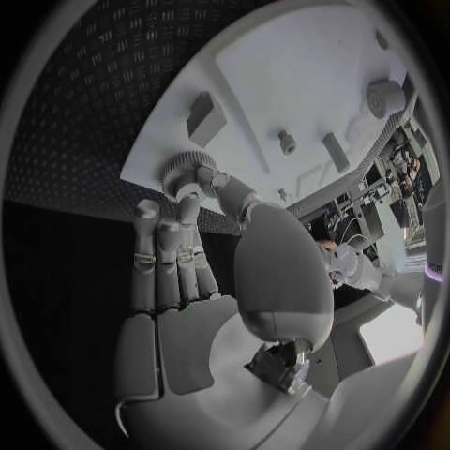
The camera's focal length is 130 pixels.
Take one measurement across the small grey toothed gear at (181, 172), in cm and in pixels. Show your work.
Physical span ≈ 5.2 cm
Edges: (163, 188), (206, 153)
Apparent span = √((206 − 163)² + (188 − 153)²) = 55 px
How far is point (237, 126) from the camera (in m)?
0.095
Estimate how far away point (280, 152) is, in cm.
11.7
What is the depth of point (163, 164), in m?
0.110
